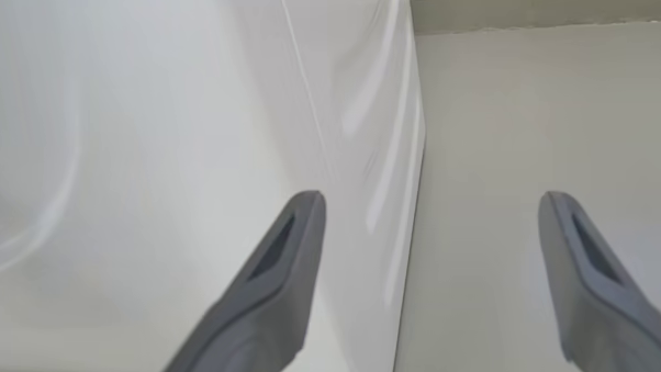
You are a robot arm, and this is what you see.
Q: For this image, determine the depth of the point at (328, 158).
A: Estimated at 30.3 cm.
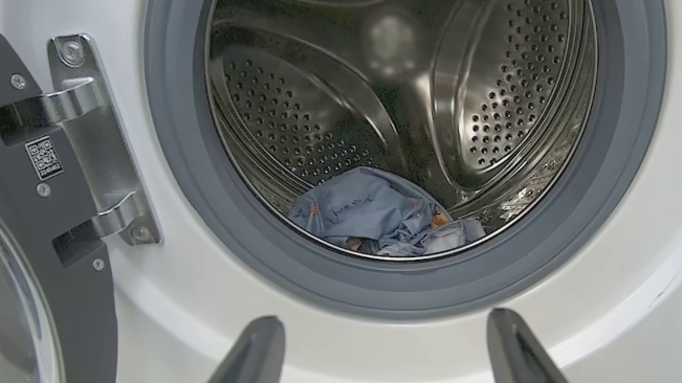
Q: For this image, determine the depth of the grey gasket at (170, 133).
A: Estimated at 33.3 cm.
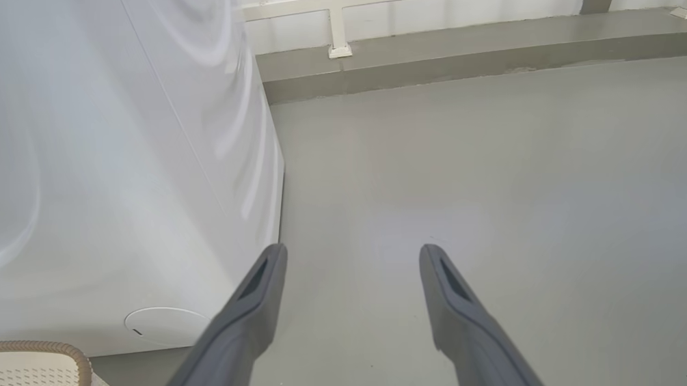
Q: For this image, determine the depth of the washing machine at (111, 160).
A: Estimated at 23.2 cm.
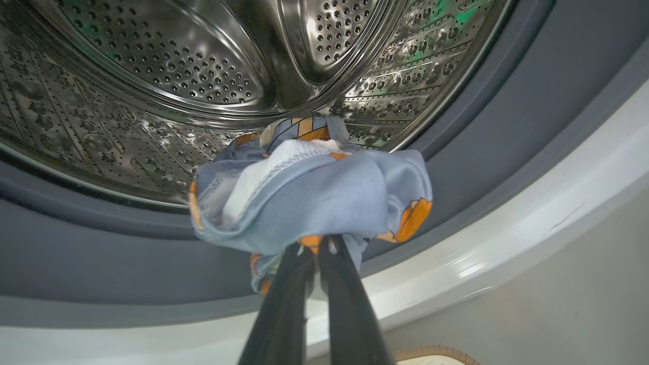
Q: For this image, determine the depth of the grey gasket at (481, 142).
A: Estimated at 14.5 cm.
